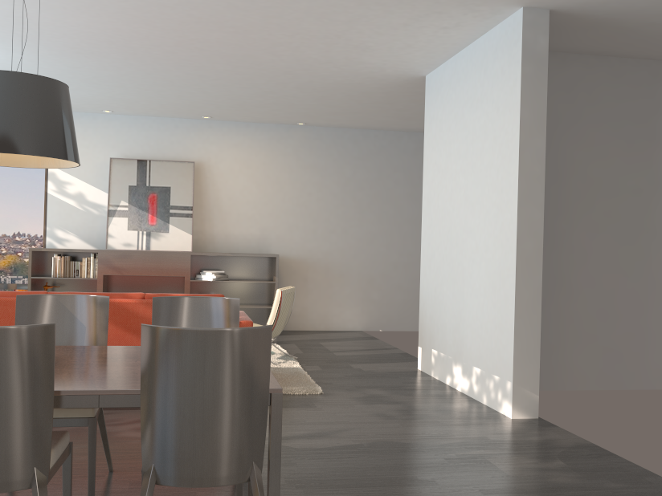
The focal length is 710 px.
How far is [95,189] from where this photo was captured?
1032 cm

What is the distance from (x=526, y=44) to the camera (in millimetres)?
5470

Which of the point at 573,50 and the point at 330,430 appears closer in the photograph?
the point at 330,430

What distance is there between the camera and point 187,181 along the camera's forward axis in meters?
10.4

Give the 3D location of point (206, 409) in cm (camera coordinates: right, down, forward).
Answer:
(-44, 57, 250)

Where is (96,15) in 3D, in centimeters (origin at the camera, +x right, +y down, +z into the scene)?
(-196, -194, 589)

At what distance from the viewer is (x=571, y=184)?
669 cm

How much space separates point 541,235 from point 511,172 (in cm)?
54

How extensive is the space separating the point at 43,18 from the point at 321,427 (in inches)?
162

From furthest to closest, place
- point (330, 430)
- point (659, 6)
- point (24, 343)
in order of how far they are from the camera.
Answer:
point (659, 6), point (330, 430), point (24, 343)

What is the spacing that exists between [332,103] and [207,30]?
10.5 ft

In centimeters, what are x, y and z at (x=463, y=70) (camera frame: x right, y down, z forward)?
(122, -165, 662)

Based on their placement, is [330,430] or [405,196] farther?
[405,196]

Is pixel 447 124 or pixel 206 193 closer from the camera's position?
pixel 447 124

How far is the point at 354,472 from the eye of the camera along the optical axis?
4.01 metres

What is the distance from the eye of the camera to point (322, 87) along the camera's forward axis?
8.35m

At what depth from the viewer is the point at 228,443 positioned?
2.55 meters

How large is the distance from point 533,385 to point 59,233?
7.35m

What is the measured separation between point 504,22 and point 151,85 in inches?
174

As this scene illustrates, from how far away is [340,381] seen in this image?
677 cm

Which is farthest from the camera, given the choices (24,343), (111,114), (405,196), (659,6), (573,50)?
(405,196)

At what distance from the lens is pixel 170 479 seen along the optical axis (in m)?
2.54

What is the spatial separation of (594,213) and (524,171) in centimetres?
163
